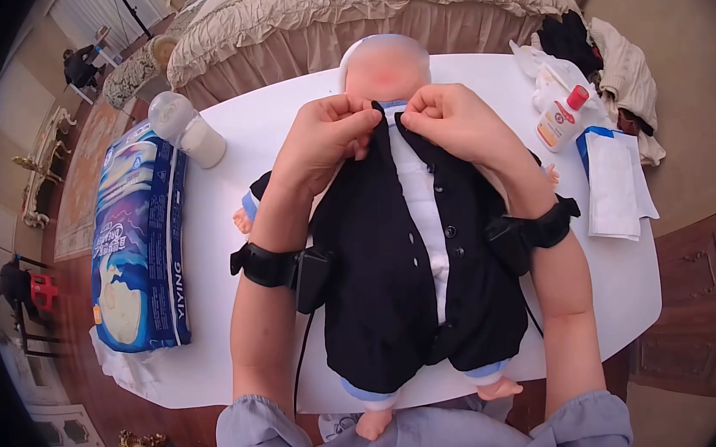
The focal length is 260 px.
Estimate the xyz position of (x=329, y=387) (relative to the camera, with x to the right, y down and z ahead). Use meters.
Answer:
(-0.039, 0.202, 0.276)

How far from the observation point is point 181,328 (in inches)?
11.73

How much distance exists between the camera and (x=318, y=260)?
0.22 meters

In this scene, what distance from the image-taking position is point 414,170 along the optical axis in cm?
24.2

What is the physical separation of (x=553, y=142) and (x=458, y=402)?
0.45 m

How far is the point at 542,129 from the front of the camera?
1.039 feet

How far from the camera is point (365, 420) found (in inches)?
9.58

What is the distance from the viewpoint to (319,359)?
0.918ft

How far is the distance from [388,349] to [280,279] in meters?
0.12

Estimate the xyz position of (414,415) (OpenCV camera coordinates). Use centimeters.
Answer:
(7.0, 26.5, 28.3)

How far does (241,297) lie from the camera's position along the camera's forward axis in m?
0.24

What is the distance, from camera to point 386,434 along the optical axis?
0.24m

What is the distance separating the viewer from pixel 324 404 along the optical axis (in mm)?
280

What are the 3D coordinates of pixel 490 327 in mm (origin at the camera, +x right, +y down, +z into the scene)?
(121, 99, 208)

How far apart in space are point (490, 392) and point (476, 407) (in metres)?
0.13

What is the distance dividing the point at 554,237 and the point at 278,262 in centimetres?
25.8

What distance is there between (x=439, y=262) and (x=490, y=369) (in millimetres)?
146
